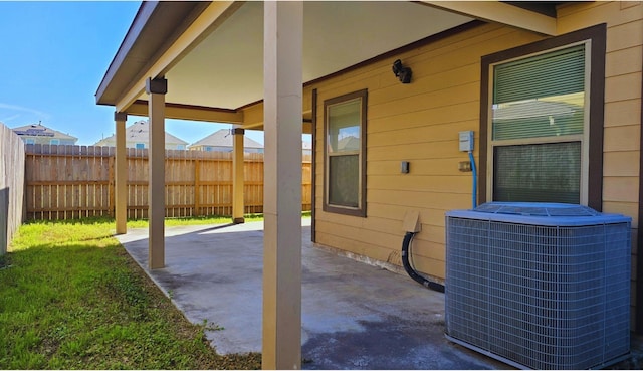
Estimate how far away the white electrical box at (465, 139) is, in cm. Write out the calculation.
Edge pixels: (466, 130), (466, 151)
Physical size ≈ 19.8 cm
Size in the image = 151 - 130 = 21 px
Focal length ≈ 410 px
Distance = focal length · physical size / size in the image = 410 · 19.8 / 21 = 386.6 cm
